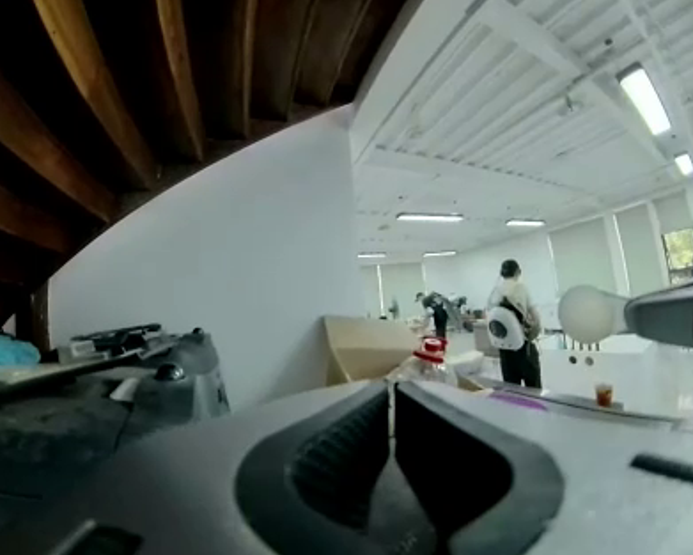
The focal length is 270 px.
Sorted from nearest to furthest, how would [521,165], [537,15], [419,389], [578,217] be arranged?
[419,389]
[537,15]
[521,165]
[578,217]

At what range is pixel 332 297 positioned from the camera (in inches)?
60.83

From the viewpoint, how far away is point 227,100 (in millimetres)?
1024

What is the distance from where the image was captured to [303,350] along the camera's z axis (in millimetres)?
1455

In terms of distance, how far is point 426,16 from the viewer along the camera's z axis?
0.811m

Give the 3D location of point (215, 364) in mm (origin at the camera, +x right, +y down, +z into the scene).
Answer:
(-498, 331, 977)

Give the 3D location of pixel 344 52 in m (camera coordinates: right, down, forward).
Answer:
(-0.048, -1.100, 1.057)

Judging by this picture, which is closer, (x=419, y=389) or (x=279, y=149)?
(x=419, y=389)

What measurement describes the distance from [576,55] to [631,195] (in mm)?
4682

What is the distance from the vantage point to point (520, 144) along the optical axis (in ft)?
7.155

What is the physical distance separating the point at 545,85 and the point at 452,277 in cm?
470.5

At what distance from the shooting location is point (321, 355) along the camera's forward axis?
58.57 inches

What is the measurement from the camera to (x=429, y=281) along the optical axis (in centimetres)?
598.2

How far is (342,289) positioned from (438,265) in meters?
4.860

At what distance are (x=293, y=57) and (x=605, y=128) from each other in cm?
298.8

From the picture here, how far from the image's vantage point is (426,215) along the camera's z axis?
3814 mm

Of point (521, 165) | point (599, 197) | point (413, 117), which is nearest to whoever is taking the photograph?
point (413, 117)

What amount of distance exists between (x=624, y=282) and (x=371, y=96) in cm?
586.9

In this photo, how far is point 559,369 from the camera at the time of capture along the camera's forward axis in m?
2.371

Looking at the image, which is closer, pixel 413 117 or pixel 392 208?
pixel 413 117

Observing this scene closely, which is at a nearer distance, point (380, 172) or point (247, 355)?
point (247, 355)

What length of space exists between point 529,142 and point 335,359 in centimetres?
274.7

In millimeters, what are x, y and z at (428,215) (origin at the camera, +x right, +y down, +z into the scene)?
(1221, -936, 3816)
